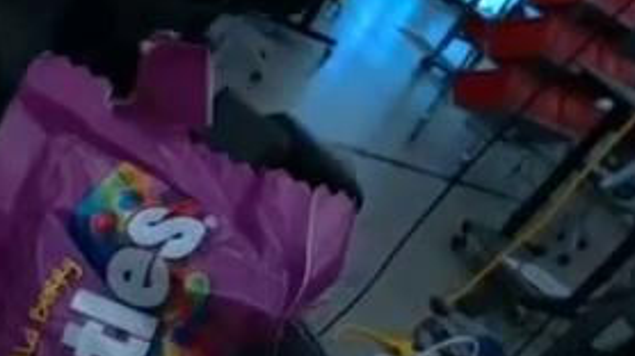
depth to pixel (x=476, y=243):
3.66 metres
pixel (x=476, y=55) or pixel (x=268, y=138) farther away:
pixel (x=476, y=55)
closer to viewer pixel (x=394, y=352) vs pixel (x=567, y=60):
pixel (x=394, y=352)
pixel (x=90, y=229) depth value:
0.11 metres
